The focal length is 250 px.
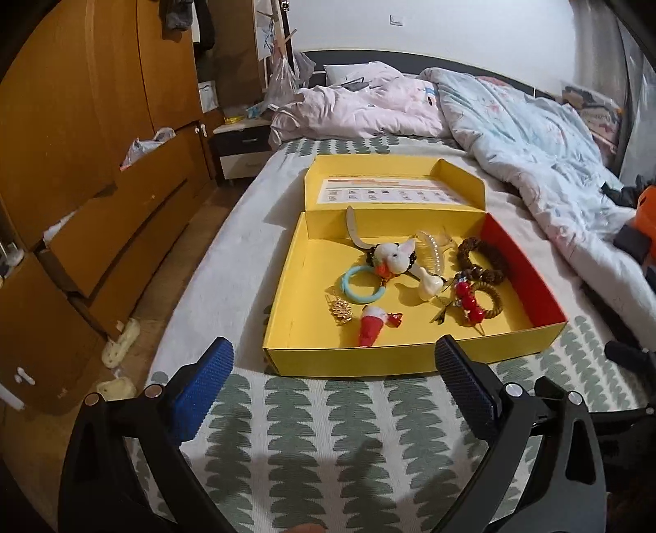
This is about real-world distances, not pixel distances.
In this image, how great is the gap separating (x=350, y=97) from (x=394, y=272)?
83.8 centimetres

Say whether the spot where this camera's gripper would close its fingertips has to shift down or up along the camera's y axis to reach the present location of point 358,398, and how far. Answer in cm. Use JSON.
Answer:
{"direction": "down", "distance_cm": 9.9}

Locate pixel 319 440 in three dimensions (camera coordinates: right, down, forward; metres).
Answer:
(-0.009, 0.165, 0.200)

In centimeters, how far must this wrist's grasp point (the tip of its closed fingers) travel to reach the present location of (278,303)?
13.4

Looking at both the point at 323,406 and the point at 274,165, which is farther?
the point at 274,165

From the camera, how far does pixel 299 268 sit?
1.149 ft

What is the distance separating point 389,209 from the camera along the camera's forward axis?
1.287 feet

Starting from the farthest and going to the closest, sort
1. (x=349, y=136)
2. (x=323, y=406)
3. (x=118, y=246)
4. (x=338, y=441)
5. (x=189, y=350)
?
(x=349, y=136) > (x=118, y=246) > (x=189, y=350) > (x=323, y=406) > (x=338, y=441)

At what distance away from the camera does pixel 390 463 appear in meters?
0.18

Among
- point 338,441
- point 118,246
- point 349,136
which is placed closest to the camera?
point 338,441

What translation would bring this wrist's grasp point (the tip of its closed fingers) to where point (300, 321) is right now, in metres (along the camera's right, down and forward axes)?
(-0.034, 0.030, 0.167)

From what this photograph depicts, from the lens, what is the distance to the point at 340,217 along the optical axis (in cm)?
40.5

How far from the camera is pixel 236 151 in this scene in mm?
1413

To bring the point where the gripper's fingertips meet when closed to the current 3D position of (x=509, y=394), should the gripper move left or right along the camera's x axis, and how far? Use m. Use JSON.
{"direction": "right", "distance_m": 0.058}

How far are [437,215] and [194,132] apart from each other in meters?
1.50

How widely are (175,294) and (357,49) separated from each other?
1.71 meters

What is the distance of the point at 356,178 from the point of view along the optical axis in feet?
1.82

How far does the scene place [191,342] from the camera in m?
0.29

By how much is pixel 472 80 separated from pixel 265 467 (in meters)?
1.51

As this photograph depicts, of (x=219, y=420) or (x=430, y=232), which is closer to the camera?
(x=219, y=420)

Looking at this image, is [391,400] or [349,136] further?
[349,136]

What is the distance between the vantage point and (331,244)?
416 mm

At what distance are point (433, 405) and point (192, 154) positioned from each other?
1.61 meters

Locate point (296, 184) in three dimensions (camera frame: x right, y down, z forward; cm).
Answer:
(-7.7, -19.5, 57.2)

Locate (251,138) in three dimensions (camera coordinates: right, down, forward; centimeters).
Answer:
(-46.7, -77.7, 134.0)

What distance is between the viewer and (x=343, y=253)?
393mm

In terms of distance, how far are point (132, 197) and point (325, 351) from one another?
889mm
